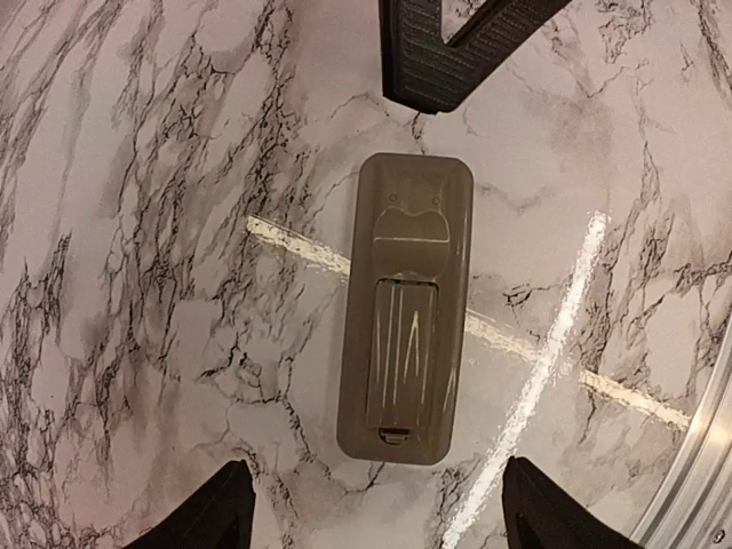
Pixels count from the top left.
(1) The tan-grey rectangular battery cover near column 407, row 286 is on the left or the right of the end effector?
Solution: right
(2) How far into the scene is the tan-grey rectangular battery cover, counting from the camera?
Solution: ~14.8 centimeters
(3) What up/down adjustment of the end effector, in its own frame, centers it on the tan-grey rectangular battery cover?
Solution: 2.5 centimeters up
